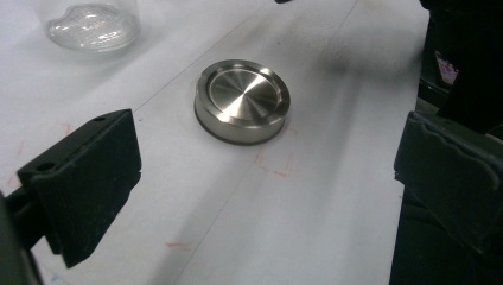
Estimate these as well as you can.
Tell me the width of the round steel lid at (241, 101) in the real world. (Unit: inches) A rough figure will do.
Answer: I'd put it at 3 in.
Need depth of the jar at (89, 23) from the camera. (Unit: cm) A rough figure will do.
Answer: I'd say 23 cm.
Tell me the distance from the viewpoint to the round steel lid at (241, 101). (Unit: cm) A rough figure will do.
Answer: The round steel lid at (241, 101) sits about 19 cm away.
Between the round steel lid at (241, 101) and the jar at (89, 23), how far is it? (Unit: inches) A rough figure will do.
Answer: I get 6 in.
